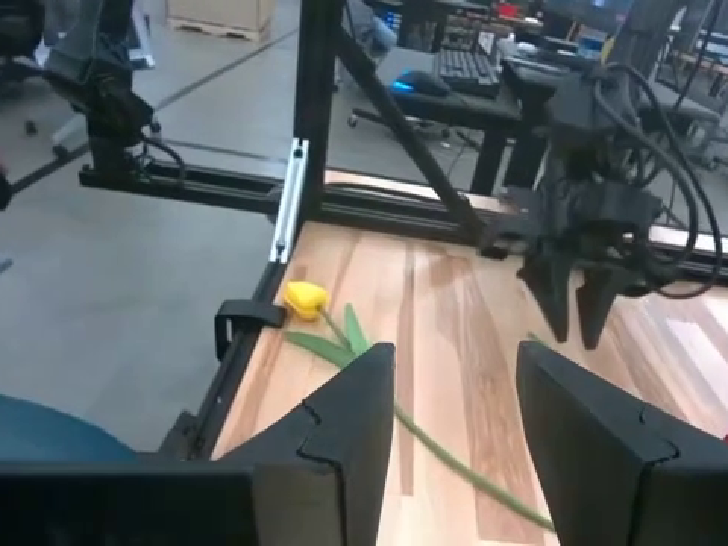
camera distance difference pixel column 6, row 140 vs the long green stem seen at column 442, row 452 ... 228 cm
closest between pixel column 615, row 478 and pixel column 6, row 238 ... pixel column 615, row 478
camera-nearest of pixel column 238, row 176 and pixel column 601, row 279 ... pixel column 601, row 279
